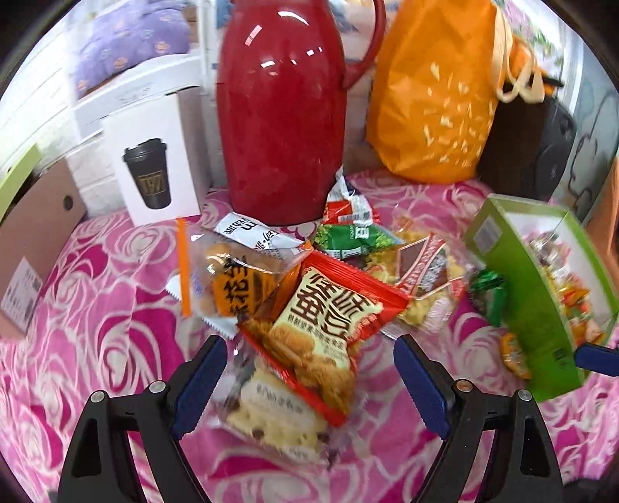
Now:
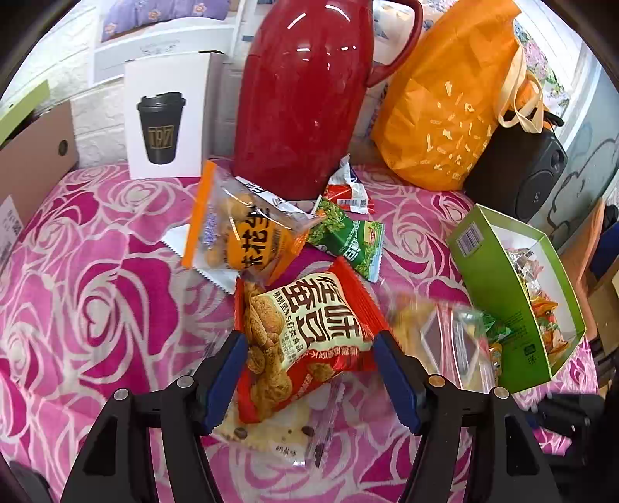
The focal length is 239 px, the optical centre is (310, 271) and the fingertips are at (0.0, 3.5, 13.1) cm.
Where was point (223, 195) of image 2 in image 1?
[200, 249]
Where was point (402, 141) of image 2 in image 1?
[397, 139]
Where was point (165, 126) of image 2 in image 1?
[154, 173]
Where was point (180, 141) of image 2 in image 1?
[171, 184]
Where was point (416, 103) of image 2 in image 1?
[402, 95]
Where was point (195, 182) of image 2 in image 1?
[195, 221]
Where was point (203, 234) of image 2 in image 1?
[193, 286]
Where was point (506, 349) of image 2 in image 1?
[535, 356]
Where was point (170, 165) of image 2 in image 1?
[168, 208]
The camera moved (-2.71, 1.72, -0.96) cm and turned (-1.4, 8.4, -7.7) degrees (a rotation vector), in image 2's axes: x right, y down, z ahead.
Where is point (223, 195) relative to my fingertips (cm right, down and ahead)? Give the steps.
Match in image 1: (200, 249)
Lens distortion: small
Without the rotation = (200, 249) rotated by (1.4, -8.4, 7.7) degrees = (159, 223)
Parallax in x = 159 - 223 = -64 px
Pixels from centre = 159 - 310 = -151 px
Depth = (focal length · move right - pixels from centre · move ahead) / parallax = (239 · (-2.71) - (-151) · (-0.96)) / (-64) = (-647.69 - 144.96) / (-64) = -792.65 / (-64) = 12.4 cm
Right of the camera ≈ -4.9 cm
Down from the camera ≈ -4.3 cm
Offset = (right, down, depth) - fingertips = (-4.9, -4.3, 12.4) - (0.0, 3.5, 13.1) = (-4.9, -7.8, -0.7) cm
Is that point where the fingertips would close? no
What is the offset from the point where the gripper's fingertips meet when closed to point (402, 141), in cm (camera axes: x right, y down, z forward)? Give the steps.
Match in image 1: (397, 139)
Lens distortion: large, but it mostly cancels out here
Without the rotation = (397, 139) rotated by (1.4, -8.4, 7.7) degrees = (376, 148)
Parallax in x = 376 - 402 = -26 px
Pixels from centre = 376 - 310 = 66 px
Depth = (focal length · move right - pixels from centre · move ahead) / parallax = (239 · (-2.71) - 66 · (-0.96)) / (-26) = (-647.69 - (-63.36)) / (-26) = -584.33 / (-26) = 22.5 cm
Right of the camera ≈ 10.3 cm
Down from the camera ≈ -14.7 cm
Offset = (right, down, depth) - fingertips = (10.3, -14.7, 22.5) - (0.0, 3.5, 13.1) = (10.3, -18.2, 9.4) cm
Is that point where the fingertips would close? no
